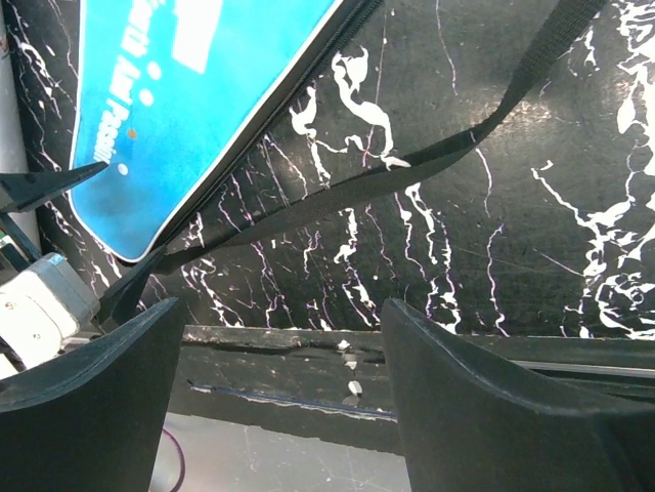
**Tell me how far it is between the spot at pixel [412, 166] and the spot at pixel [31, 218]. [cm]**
It's about 42.6 centimetres.

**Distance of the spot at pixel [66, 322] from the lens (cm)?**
Around 21.6 centimetres.

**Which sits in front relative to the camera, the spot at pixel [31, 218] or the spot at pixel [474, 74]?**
The spot at pixel [474, 74] is nearer.

